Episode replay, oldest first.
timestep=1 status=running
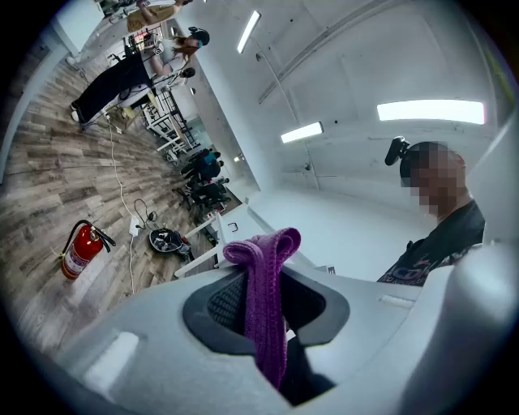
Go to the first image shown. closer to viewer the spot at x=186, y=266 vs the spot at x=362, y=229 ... The spot at x=186, y=266
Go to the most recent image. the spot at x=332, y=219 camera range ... 1.9 meters
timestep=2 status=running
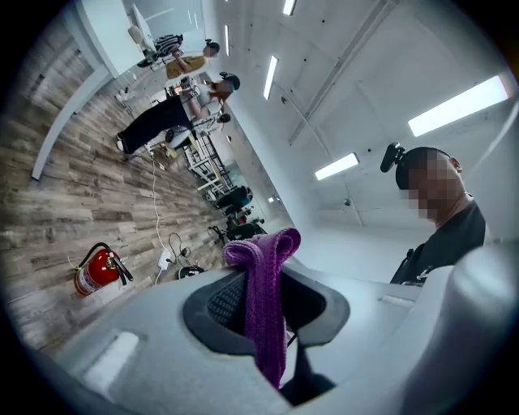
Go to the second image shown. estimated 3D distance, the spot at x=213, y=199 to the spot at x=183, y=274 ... 3.1 meters
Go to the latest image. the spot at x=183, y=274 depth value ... 1.0 meters
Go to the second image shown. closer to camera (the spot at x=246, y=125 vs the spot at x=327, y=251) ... The spot at x=327, y=251
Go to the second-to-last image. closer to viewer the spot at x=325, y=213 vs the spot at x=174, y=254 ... The spot at x=174, y=254
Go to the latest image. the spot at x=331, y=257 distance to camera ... 1.9 meters
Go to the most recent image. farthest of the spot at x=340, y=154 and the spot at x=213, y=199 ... The spot at x=213, y=199
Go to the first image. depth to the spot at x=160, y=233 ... 1.1 meters
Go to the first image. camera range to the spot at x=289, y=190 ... 3.5 meters
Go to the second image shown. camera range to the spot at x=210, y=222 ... 3.0 meters
